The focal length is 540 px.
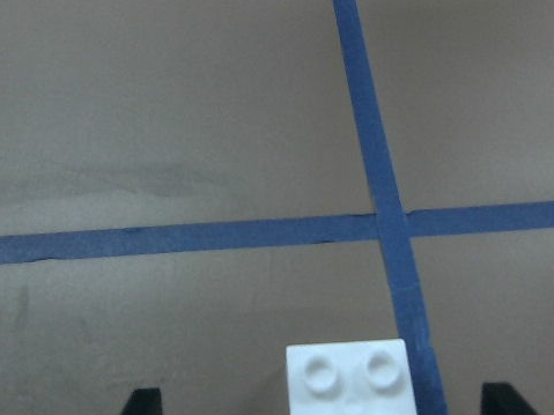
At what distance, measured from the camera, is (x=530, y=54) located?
225mm

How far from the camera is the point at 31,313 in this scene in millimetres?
170

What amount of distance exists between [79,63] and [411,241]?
0.150 metres

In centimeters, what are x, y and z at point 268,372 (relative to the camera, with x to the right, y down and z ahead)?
(-0.2, 5.0, 16.3)

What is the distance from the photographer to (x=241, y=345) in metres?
0.166

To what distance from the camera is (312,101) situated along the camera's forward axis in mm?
212

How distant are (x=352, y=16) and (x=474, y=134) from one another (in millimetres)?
76

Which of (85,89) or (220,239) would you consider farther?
(85,89)

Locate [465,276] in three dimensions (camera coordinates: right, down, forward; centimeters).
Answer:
(6.2, 2.3, 17.8)

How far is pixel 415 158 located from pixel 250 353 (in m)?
0.093

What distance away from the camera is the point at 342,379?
0.142 m

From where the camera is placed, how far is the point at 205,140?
20.3 cm

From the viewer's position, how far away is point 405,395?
0.462ft

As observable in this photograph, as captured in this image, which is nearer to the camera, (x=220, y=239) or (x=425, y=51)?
(x=220, y=239)

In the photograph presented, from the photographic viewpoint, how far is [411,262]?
18.0cm

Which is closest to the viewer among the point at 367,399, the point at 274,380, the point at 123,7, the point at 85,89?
the point at 367,399

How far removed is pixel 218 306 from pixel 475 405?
0.273 ft

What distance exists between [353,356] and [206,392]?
46mm

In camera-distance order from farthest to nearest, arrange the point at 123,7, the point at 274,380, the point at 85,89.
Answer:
the point at 123,7 > the point at 85,89 > the point at 274,380

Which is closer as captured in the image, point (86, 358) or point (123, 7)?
point (86, 358)

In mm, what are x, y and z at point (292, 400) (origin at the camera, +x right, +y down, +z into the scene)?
(4, 50, 140)

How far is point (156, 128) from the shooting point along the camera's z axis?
0.672ft

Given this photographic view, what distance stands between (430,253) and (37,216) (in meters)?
0.135
